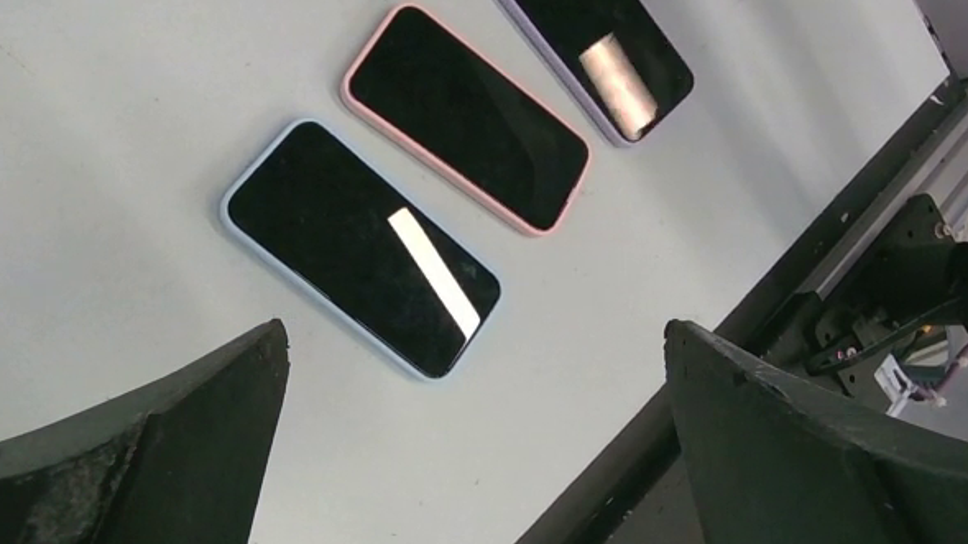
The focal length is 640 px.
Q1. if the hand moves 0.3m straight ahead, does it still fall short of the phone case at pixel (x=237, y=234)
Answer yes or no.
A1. No.

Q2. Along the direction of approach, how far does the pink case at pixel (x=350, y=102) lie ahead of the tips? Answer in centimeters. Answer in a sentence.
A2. The pink case at pixel (x=350, y=102) lies ahead of the gripper tips, along the gripper axis, by 20.8cm.

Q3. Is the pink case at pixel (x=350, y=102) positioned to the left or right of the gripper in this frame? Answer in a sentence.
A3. To line up with the pink case at pixel (x=350, y=102), the gripper must shift left.

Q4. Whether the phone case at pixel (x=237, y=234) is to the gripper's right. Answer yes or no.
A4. No.

